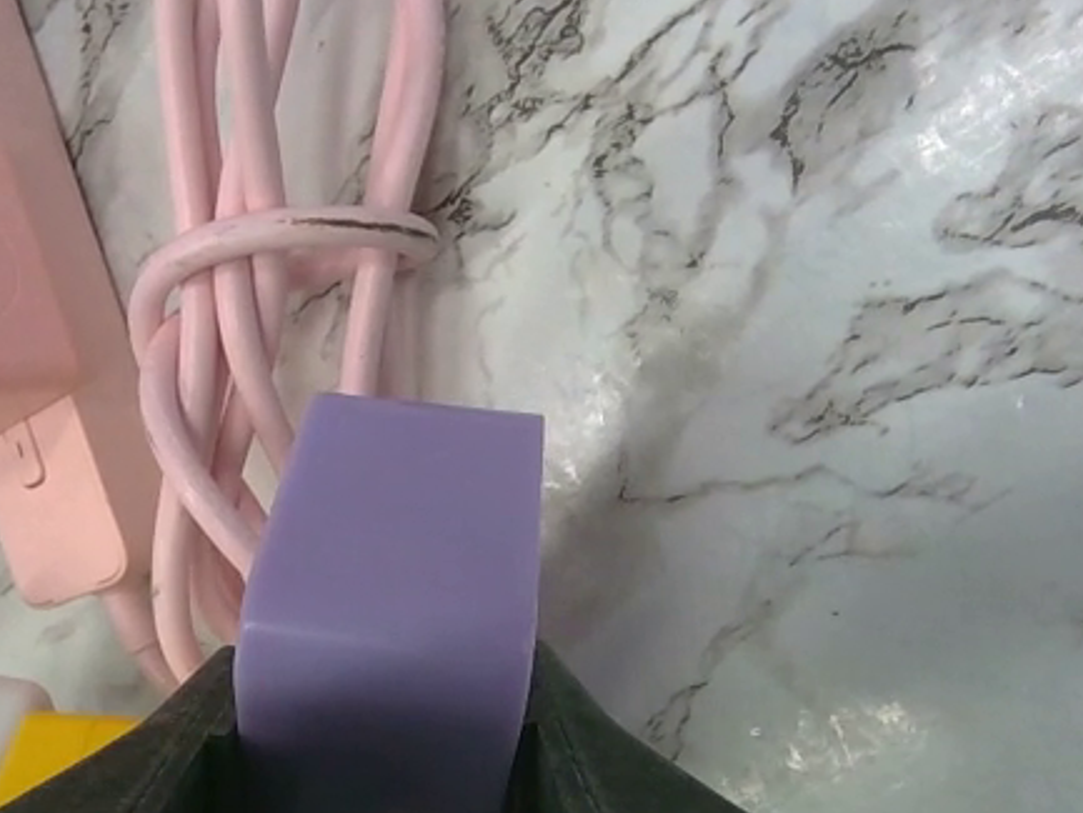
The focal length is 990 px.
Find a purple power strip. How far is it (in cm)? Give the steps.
Location: (388, 611)
Opposite edges: (246, 742), (507, 775)
Size in pixels = sqrt((507 - 246)^2 + (775 - 742)^2) = 263 px
Actual size: about 2.9 cm
Depth = focal length * actual size / size in pixels = 990 * 2.9 / 263 = 10.9 cm
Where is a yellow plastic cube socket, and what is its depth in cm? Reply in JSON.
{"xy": [51, 746], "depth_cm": 20.0}
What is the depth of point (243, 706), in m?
0.106
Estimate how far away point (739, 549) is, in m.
0.185
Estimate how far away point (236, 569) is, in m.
0.204
